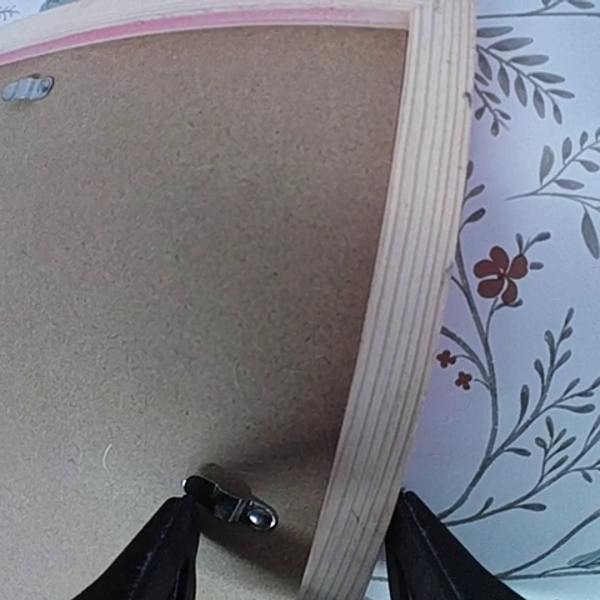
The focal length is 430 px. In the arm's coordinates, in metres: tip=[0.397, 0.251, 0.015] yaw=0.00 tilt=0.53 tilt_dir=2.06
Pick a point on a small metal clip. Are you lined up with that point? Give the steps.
Small metal clip: at (230, 509)
Going straight down, the gripper lands at: (294, 509)
Gap right in the picture ~ -0.016 m
Gap up in the picture ~ -0.001 m
Picture right, in the arm's axes = (cos(yaw), sin(yaw)) = (cos(0.00), sin(0.00)) = (1.000, 0.000)
Picture up, in the arm's axes = (-sin(yaw), cos(yaw)) = (0.000, 1.000)
Move = gap right * picture right + gap up * picture up = -0.016 * (1.000, 0.000) + (-0.001) * (0.000, 1.000) = (-0.016, -0.001) m
New position = tip + move = (0.397, 0.251) + (-0.016, -0.001) = (0.381, 0.250) m
Distance to move = sqrt((-0.016)**2 + (-0.001)**2) = 0.016 m
Lined up (within 0.02 m)? 0.016 < 0.02, so yes
